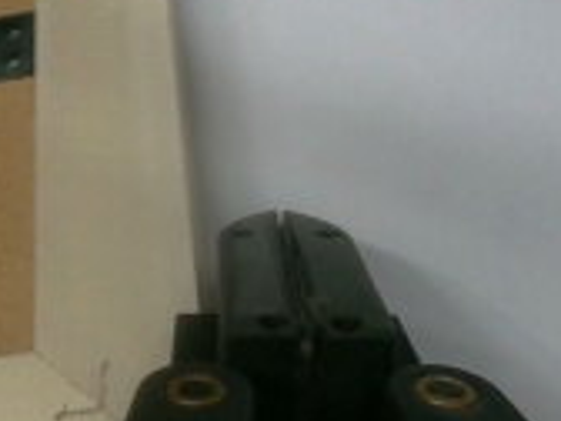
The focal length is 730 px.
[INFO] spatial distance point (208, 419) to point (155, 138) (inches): 2.8
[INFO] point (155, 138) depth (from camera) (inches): 5.0
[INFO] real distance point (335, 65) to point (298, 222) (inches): 1.7
